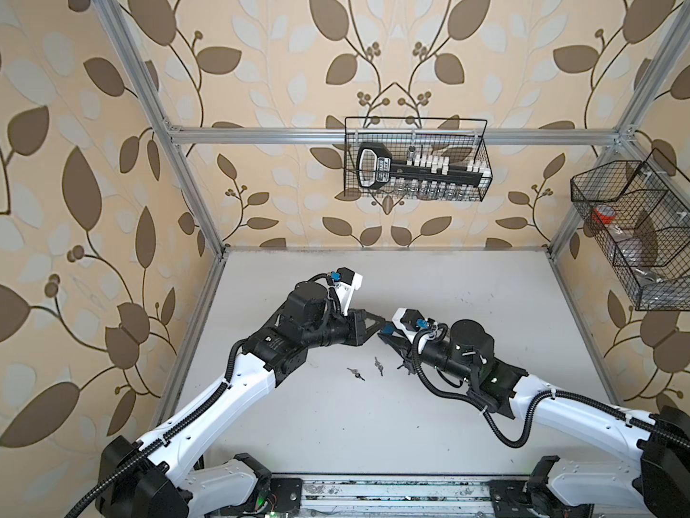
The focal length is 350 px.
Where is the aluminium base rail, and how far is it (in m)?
(445, 510), 0.742 m
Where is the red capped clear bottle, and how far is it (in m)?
(605, 214), 0.894 m
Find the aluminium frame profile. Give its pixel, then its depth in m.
(173, 138), 0.939 m
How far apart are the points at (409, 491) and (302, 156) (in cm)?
88.8
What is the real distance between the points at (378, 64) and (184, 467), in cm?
87.1
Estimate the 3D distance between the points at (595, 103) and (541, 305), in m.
0.556
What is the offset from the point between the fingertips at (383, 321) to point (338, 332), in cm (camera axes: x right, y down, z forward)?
-8.7, 1.0, -9.2
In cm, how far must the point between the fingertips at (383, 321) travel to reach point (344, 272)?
13.8
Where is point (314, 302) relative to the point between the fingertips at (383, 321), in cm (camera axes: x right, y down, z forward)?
-12.1, -4.8, -16.0
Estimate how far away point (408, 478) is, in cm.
77.8
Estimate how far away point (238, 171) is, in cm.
104.0
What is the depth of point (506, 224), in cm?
118.5
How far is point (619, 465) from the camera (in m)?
0.528
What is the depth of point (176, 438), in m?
0.428
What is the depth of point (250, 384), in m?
0.498
